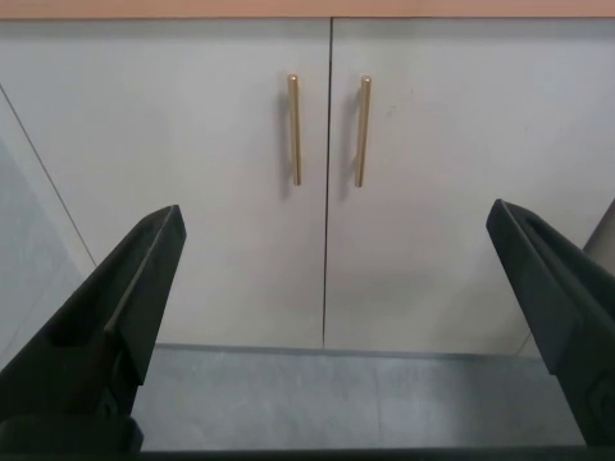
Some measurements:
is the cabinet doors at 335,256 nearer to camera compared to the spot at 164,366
Yes.
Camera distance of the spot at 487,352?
84.6 centimeters.
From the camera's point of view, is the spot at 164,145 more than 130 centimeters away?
No.
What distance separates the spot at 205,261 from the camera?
70.1 centimeters.
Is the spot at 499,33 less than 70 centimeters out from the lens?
Yes.
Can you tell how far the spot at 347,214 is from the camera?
61.3 centimeters.
